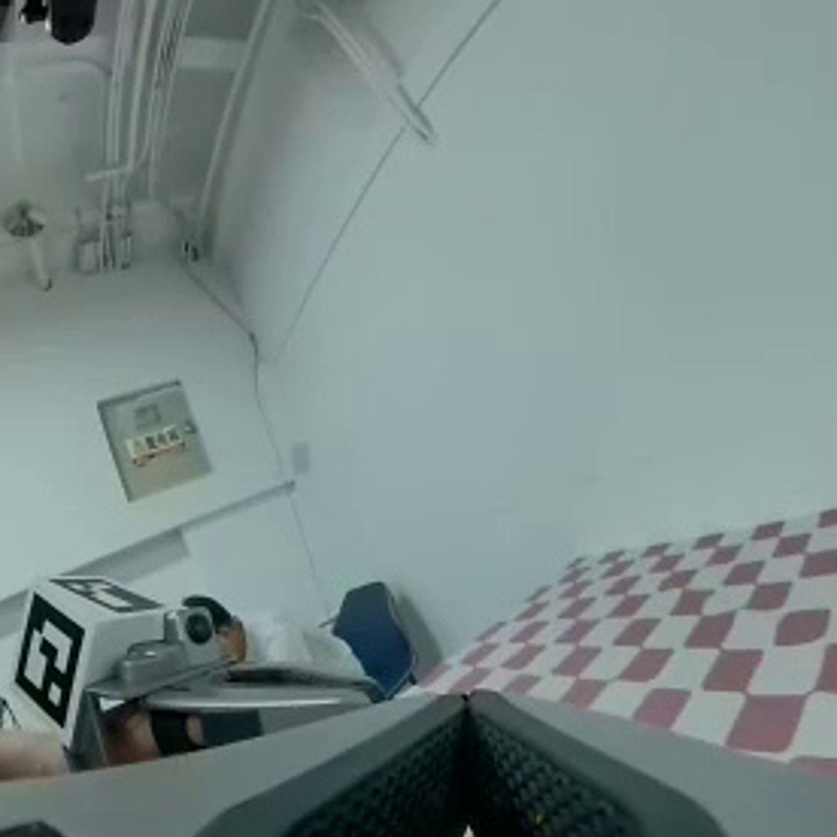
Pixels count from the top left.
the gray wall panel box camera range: 209.1 cm
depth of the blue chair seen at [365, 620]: 191.8 cm
